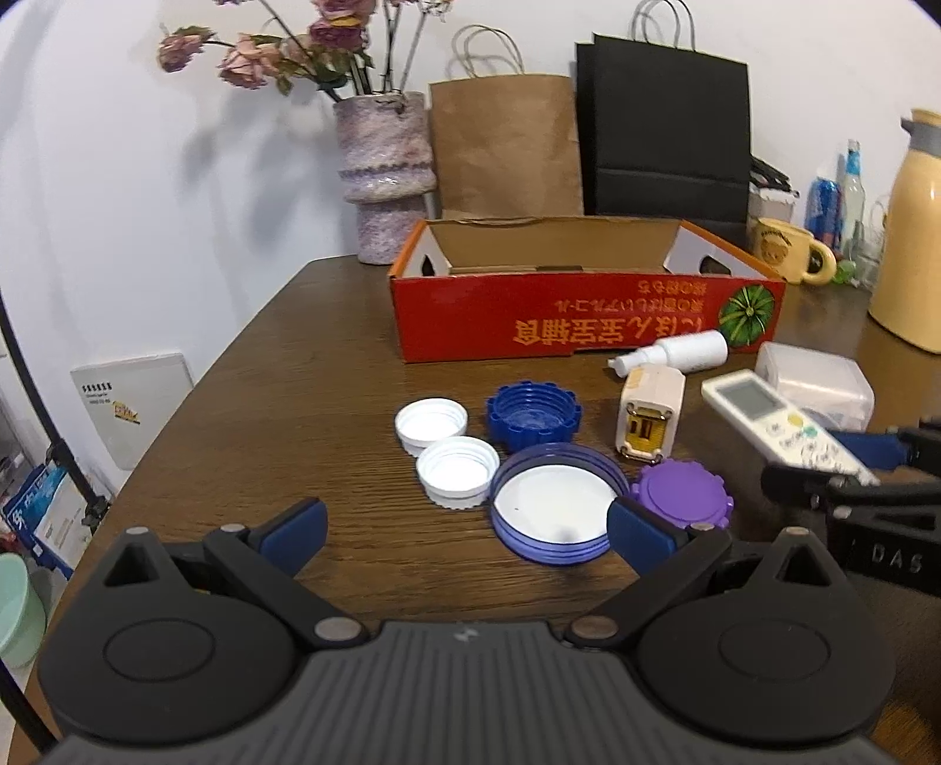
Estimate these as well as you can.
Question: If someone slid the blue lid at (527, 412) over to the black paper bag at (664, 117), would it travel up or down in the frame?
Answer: up

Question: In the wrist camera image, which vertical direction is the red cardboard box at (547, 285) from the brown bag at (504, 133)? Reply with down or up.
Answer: down

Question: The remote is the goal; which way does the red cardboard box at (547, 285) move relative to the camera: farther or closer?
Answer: closer

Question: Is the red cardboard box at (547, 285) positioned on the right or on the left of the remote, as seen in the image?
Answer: left

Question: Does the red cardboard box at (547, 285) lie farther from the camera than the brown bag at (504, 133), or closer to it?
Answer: closer

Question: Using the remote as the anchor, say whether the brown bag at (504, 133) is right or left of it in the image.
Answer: left

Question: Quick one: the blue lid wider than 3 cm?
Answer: Yes.

